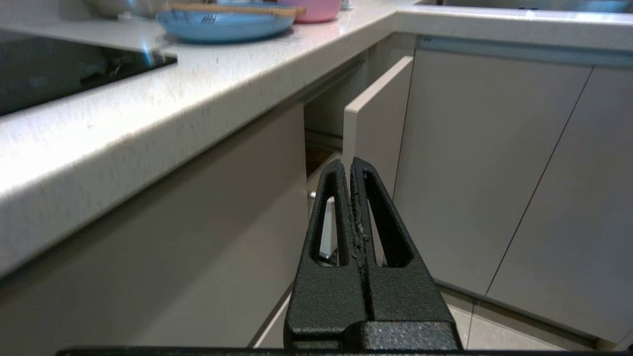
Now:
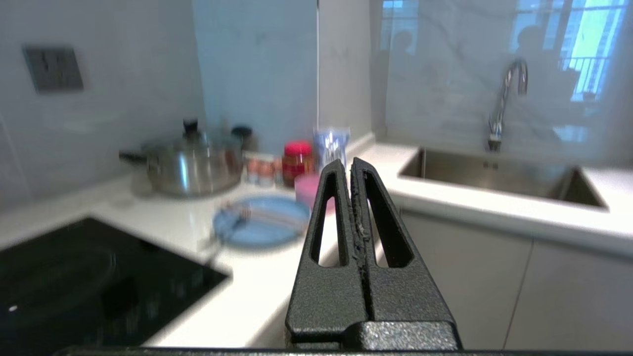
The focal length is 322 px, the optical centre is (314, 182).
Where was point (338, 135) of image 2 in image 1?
out of view
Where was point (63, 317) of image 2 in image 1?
out of view
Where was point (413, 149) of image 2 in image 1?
out of view
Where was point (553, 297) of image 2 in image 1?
[605, 140]
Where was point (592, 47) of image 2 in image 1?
out of view
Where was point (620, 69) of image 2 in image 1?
out of view
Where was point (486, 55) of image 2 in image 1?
out of view
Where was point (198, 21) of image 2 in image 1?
out of view
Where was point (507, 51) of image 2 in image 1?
out of view
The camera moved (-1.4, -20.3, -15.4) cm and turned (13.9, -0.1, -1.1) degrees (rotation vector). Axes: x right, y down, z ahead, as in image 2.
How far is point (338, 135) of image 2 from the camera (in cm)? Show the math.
Match in image 1: out of view, so can't triangulate
Depth ≈ 87.8 cm
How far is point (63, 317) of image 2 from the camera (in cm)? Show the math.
Match in image 1: out of view, so can't triangulate
Depth ≈ 43.3 cm
